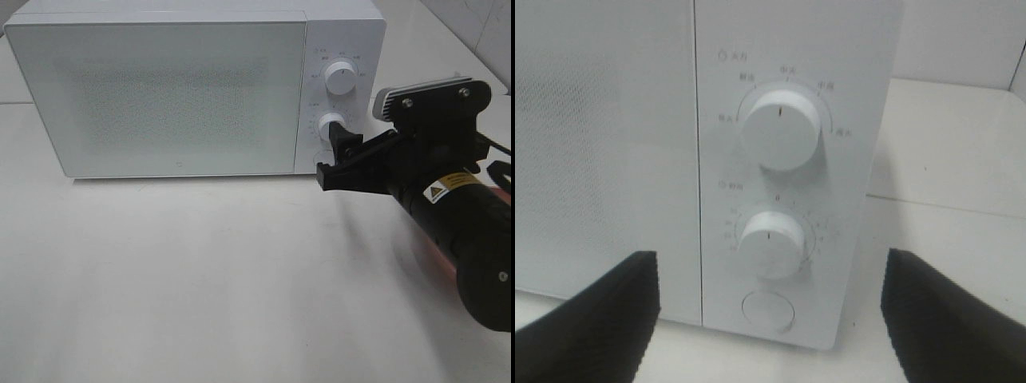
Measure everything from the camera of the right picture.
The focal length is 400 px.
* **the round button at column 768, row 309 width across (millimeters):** 37
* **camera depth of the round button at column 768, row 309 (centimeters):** 27.0
